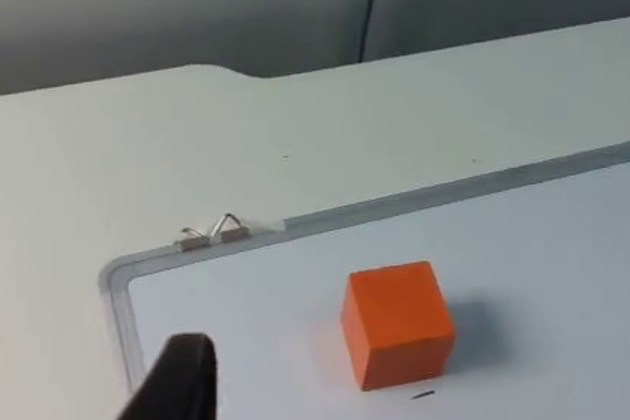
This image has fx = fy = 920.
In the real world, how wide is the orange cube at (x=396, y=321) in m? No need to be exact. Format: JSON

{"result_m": 0.06}

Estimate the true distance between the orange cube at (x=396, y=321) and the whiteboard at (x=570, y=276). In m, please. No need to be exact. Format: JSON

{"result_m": 0.15}

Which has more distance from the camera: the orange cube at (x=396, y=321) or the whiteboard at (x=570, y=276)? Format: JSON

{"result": "whiteboard"}

